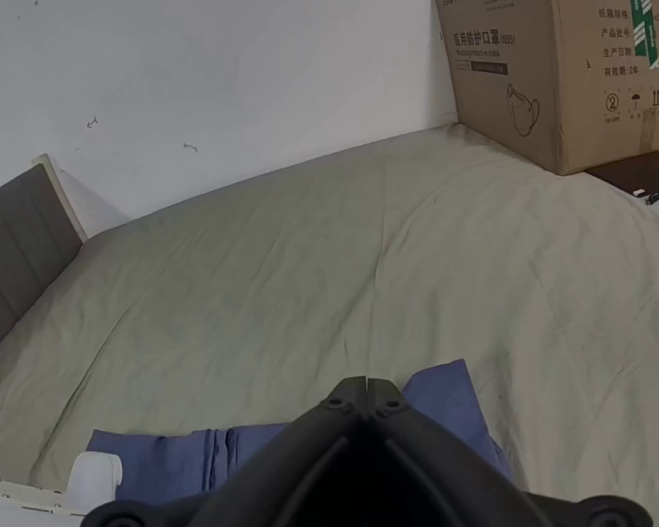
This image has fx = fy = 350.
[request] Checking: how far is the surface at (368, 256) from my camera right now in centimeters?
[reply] Estimated at 55.7 centimeters.
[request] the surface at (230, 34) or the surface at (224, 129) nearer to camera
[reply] Closer: the surface at (230, 34)
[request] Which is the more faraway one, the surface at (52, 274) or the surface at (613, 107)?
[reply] That would be the surface at (52, 274).
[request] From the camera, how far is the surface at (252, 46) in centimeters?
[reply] Roughly 95.6 centimeters from the viewpoint.
